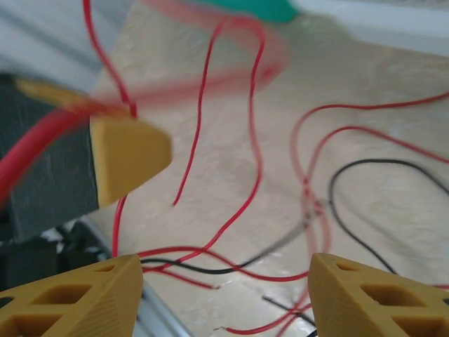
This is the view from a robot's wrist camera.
gap between jaw tips and the teal basket at (275, 10)? Reply in plain English.
Around 32.6 cm to the teal basket at (275, 10).
How far does the white basket at (415, 24) lie from the point of view of this shot? Reply in plain English.
Roughly 17.9 cm from the viewpoint.
My fingers vs the white basket at (415, 24): how far apart, left to right? Reply in plain English.
About 12.4 cm to the right.
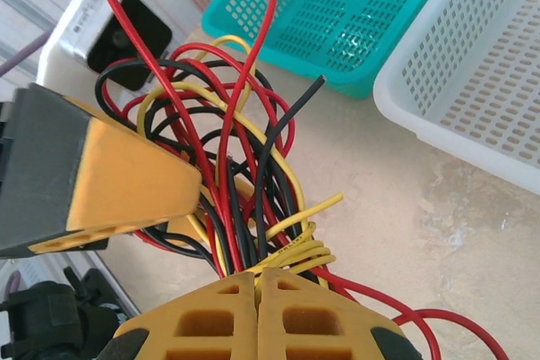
gap between jaw tips and the white basket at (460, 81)? Reply in plain English.
Around 39.6 cm to the white basket.
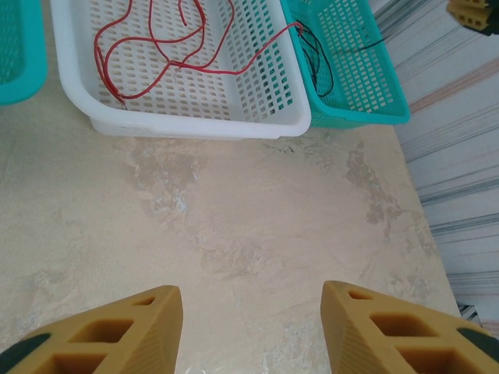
gap between jaw tips and the white basket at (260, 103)? Reply in plain English.
Around 34.9 cm to the white basket.
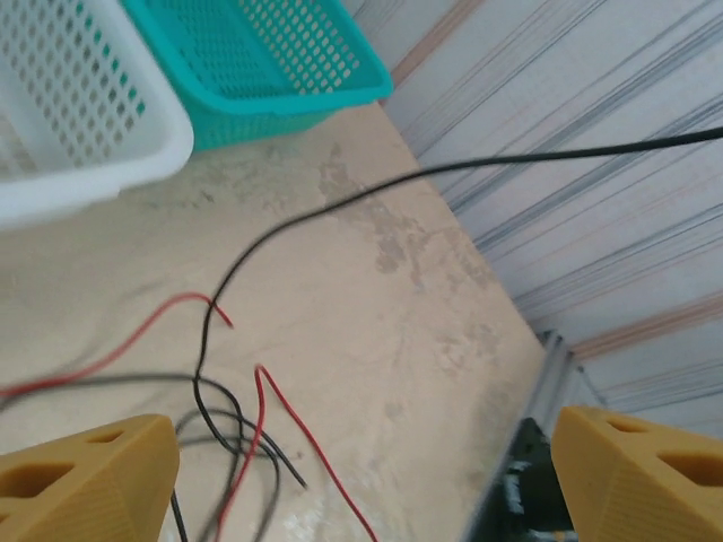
gap between jaw tips and the white basket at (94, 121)? Reply in plain English.
Around 28.1 cm to the white basket.
